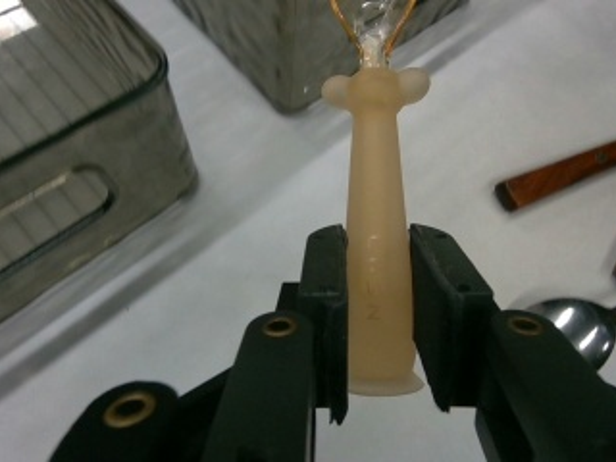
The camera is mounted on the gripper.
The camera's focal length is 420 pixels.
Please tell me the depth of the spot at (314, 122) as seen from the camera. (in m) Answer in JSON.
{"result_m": 0.213}
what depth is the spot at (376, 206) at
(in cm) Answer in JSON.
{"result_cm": 8.2}
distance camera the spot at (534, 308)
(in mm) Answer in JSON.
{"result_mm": 180}
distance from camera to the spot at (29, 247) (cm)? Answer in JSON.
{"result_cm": 18.0}
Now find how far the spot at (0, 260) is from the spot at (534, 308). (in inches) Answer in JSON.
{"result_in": 8.9}
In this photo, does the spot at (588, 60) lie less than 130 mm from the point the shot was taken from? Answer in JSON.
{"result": false}
